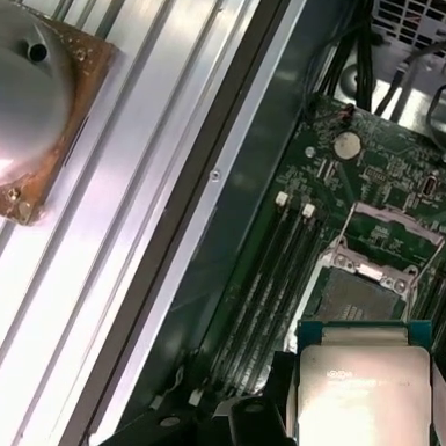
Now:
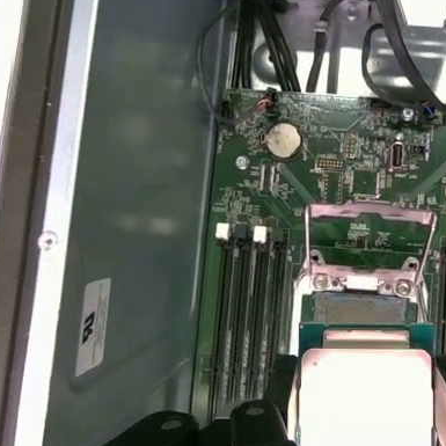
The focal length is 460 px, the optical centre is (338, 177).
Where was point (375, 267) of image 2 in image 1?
[385, 263]
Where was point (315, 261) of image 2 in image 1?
[341, 244]
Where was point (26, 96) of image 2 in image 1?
[229, 82]
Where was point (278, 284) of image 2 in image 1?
[307, 252]
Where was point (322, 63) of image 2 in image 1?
[394, 95]
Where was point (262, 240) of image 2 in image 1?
[308, 215]
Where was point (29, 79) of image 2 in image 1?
[234, 72]
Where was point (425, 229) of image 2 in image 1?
[432, 249]
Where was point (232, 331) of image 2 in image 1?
[261, 275]
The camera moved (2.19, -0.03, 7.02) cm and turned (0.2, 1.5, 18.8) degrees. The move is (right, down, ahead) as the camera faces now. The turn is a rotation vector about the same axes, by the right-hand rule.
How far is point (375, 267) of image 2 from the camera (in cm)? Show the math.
Same point in image 1: (385, 263)
Lens distortion: small
Without the rotation = (385, 263) rotated by (-0.2, -1.5, -18.8) degrees = (398, 247)
Parallax in x = 398 − 375 = 23 px
Pixels from centre = 398 − 338 = 60 px
Depth = (focal length × move right − pixels from centre × move ahead) ÷ parallax = (460 × 2.19 − 60 × 7.02) ÷ 23 = (1007.4 − 421.2) ÷ 23 = 586.2 ÷ 23 = 25.5 cm
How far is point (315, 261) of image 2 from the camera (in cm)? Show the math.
Same point in image 1: (341, 244)
Lens distortion: small
Without the rotation = (341, 244) rotated by (-0.2, -1.5, -18.8) degrees = (351, 243)
Parallax in x = 351 − 315 = 36 px
Pixels from centre = 351 − 338 = 13 px
Depth = (focal length × move right − pixels from centre × move ahead) ÷ parallax = (460 × 2.19 − 13 × 7.02) ÷ 36 = (1007.4 − 91.26) ÷ 36 = 916.14 ÷ 36 = 25.4 cm
